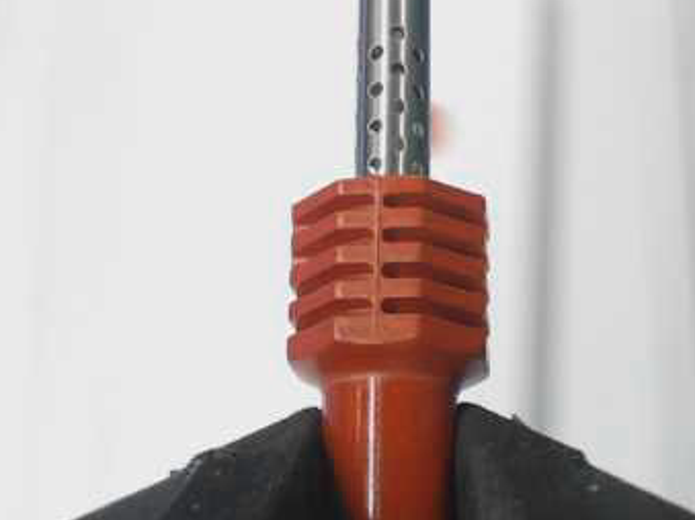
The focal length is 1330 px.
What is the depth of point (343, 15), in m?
0.322
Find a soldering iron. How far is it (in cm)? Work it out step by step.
Location: (390, 383)
Endpoints: (288, 344), (484, 344)
Apparent size = 484 - 288 = 196 px
True size ~ 2.3 cm
Depth = focal length * true size / apparent size = 1330 * 2.3 / 196 = 15.6 cm
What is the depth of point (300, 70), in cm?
31.6
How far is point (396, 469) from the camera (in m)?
0.150
